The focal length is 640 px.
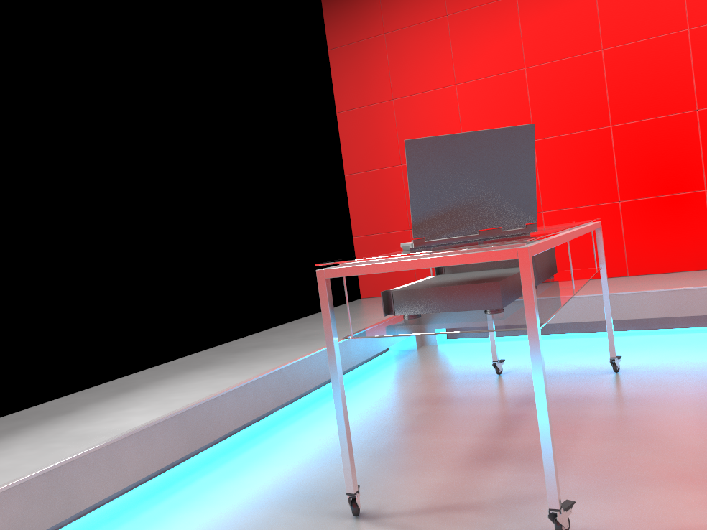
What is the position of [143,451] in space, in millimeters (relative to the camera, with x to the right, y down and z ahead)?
(-648, 575, 1960)

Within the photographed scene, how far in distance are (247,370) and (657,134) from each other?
120 inches

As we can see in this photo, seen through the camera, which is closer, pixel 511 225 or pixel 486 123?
pixel 511 225

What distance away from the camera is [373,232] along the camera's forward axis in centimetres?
505

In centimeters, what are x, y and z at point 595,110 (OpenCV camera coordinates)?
(161, -102, 423)

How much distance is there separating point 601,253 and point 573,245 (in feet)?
5.45

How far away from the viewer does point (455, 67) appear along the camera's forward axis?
15.2 feet

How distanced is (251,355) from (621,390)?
1.64 metres

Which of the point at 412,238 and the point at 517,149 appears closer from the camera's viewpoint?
the point at 517,149

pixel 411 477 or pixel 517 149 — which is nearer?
pixel 517 149

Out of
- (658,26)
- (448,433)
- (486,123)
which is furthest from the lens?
(486,123)

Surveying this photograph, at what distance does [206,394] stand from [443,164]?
4.13 feet

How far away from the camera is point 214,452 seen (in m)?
2.44

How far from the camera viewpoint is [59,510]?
1.69 meters

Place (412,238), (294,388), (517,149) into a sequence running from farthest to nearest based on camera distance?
(412,238)
(294,388)
(517,149)

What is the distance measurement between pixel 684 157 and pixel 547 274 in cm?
223

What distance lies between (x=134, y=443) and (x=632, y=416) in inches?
65.5

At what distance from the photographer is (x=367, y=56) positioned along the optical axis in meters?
4.93

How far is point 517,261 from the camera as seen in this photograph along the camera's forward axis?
7.33ft

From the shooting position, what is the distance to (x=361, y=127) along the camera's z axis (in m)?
5.01

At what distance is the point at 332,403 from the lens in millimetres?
2935

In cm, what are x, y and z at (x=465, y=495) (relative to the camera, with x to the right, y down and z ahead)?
(31, 64, 176)

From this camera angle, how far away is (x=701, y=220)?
4021mm
